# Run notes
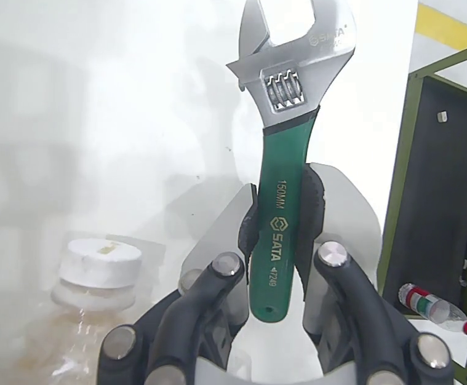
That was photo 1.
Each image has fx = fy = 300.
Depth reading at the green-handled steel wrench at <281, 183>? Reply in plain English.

The green-handled steel wrench at <281, 183> lies at roughly 11.4 cm from the camera.

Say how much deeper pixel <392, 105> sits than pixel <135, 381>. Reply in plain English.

Pixel <392, 105> is farther from the camera than pixel <135, 381> by 10.8 cm.

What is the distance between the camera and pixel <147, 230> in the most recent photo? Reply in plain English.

The camera sees pixel <147, 230> in the most recent photo at a depth of 16.4 cm.

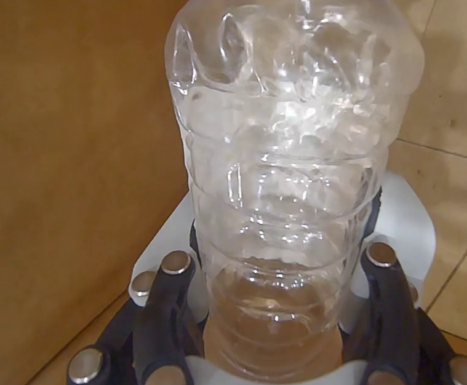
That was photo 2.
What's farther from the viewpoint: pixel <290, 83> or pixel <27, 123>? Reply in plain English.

Depth comparison of pixel <290, 83> and pixel <27, 123>: the farther is pixel <27, 123>.

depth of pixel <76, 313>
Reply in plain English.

The photo places pixel <76, 313> at a depth of 14.6 cm.

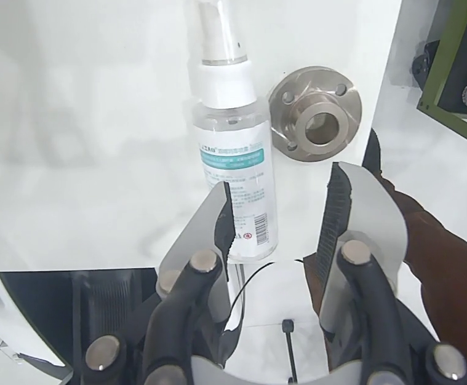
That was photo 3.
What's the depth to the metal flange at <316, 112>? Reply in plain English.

Seen from the camera, the metal flange at <316, 112> lies at a depth of 14.9 cm.

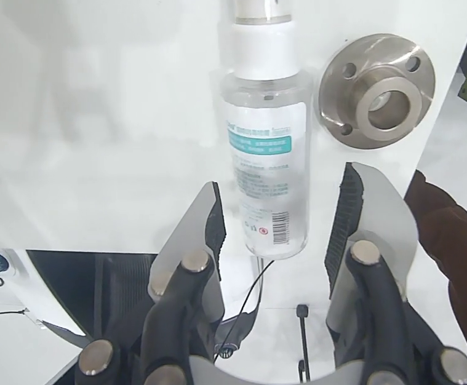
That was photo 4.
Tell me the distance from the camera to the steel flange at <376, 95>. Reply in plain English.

The range from the camera to the steel flange at <376, 95> is 11.7 cm.

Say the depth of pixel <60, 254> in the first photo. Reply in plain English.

The distance between the lens and pixel <60, 254> in the first photo is 15.9 cm.

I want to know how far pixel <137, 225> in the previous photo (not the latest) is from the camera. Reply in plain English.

Relative to the camera, pixel <137, 225> in the previous photo (not the latest) sits at a depth of 22.2 cm.

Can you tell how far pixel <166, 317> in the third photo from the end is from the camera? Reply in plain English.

The distance from the camera to pixel <166, 317> in the third photo from the end comes out to 7.7 cm.

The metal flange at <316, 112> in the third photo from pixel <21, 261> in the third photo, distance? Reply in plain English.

As the crow flies, the metal flange at <316, 112> in the third photo to pixel <21, 261> in the third photo is 24.0 cm.

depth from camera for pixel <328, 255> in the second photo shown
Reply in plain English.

The photo places pixel <328, 255> in the second photo shown at a depth of 8.6 cm.

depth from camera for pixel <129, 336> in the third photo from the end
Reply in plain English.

The camera depth at pixel <129, 336> in the third photo from the end is 8.3 cm.

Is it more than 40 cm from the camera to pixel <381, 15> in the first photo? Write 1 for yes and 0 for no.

0

